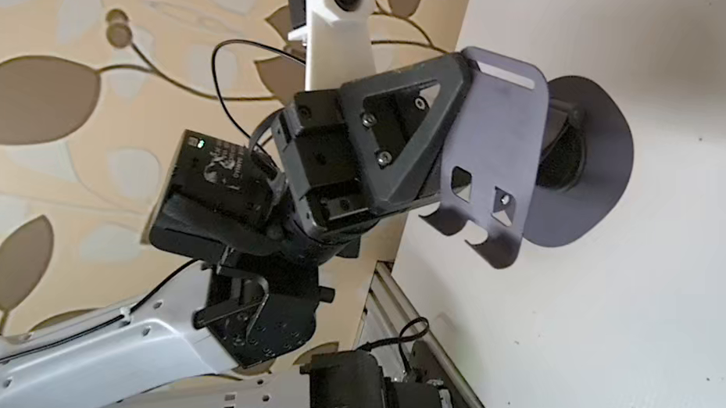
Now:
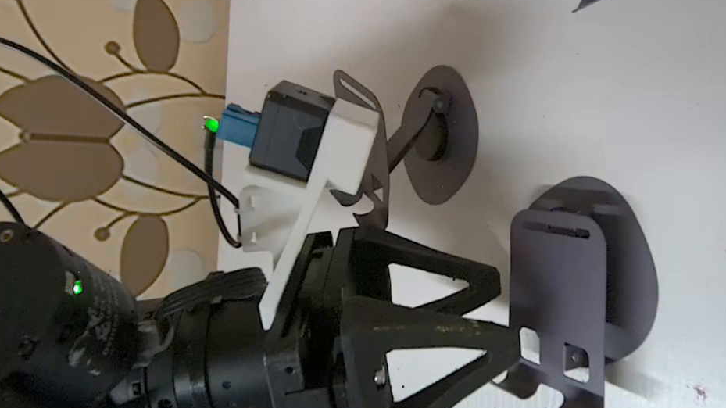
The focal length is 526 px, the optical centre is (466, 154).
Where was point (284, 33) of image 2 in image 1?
[548, 15]
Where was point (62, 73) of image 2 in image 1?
hidden
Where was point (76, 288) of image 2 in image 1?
moved
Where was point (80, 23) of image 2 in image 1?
out of view
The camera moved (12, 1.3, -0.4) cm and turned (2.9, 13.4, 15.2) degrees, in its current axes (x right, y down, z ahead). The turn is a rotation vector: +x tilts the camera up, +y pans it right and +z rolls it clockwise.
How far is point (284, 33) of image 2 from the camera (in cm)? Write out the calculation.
In image 1: (548, 15)
Lens distortion: small, but non-square pixels can throw off triangulation
Estimated depth: about 57.3 cm
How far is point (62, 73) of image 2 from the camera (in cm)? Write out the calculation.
In image 1: hidden, so can't triangulate
Estimated depth: about 65.9 cm
